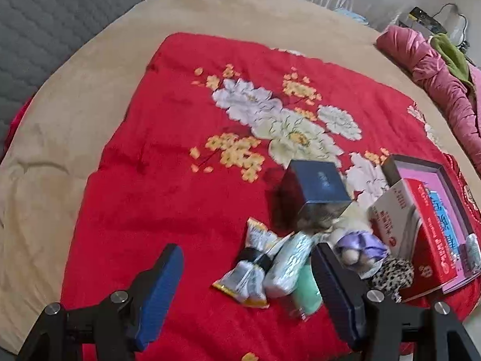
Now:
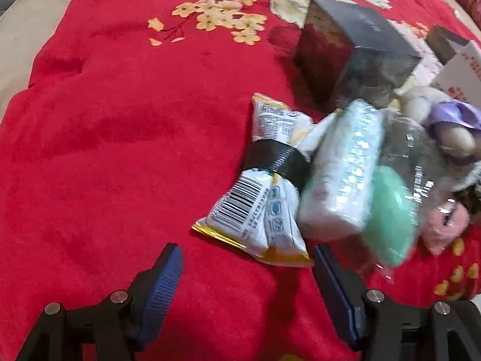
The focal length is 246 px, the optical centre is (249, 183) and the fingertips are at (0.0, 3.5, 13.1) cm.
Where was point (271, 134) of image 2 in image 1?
[255, 245]
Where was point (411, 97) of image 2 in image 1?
[338, 226]
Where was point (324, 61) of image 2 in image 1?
[291, 201]
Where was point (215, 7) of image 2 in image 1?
[233, 146]
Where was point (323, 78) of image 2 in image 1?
[290, 210]
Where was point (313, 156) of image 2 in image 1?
[274, 257]
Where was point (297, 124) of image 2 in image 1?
[269, 240]
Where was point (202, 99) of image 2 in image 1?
[221, 219]
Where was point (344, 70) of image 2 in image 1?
[299, 211]
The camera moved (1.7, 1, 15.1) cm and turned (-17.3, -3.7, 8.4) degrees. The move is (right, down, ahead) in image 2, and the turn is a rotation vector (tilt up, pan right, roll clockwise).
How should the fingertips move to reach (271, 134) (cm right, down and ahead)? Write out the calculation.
In image 1: (255, 245)
Lens distortion: small
Without the rotation = (255, 245) rotated by (17.3, 3.7, -8.4) degrees = (274, 167)
Shift in y = 167 - 134 = 33 px
Pixels from centre = 167 - 183 = -16 px
Depth = (focal length × move down - pixels from centre × move ahead) / shift = (246 × 1 - (-16) × 15.1) / 33 = (246 - (-241.6)) / 33 = 487.6 / 33 = 14.8 cm
Right of the camera = (x - centre x) × depth / focal length = (271 - 249) × 14.8 / 246 = 1.3 cm
Down from the camera = (y - centre y) × depth / focal length = (134 - 183) × 14.8 / 246 = -2.9 cm
From the fingertips = (right, down, depth) - fingertips = (1.3, -2.9, 14.8) - (0.0, 3.5, 13.1) = (1.3, -6.4, 1.7) cm
Between the fingers? no
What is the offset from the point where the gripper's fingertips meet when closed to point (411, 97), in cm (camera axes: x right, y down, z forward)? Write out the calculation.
In image 1: (338, 226)
Lens distortion: too large to triangulate
Depth by eye ≈ 14.0 cm
Right of the camera ≈ 11.6 cm
Down from the camera ≈ -6.2 cm
From the fingertips = (right, down, depth) - fingertips = (11.6, -6.2, 14.0) - (0.0, 3.5, 13.1) = (11.6, -9.7, 0.9) cm
Between the fingers? no
